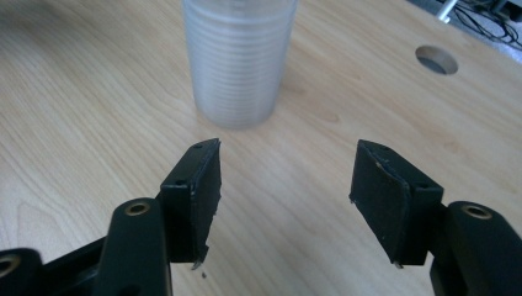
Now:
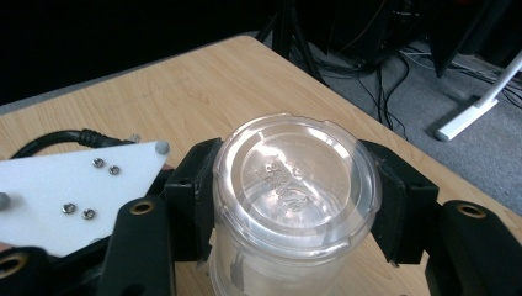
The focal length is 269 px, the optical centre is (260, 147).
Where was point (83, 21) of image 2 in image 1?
out of view
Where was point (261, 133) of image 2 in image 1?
moved
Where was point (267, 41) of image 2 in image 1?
out of view
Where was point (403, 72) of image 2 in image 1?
out of view
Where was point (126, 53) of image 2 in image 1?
out of view
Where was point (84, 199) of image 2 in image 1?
out of view
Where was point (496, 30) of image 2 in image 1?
out of view
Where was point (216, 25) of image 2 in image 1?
out of view
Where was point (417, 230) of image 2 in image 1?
on the gripper
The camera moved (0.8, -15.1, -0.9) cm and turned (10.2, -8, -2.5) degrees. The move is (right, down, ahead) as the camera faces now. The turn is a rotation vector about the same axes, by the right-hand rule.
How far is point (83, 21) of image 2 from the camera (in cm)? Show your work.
In image 1: out of view, so can't triangulate
Depth by eye ~ 112.8 cm
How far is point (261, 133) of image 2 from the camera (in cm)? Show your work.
In image 1: it moved, so can't triangulate
Depth by eye ~ 9.3 cm
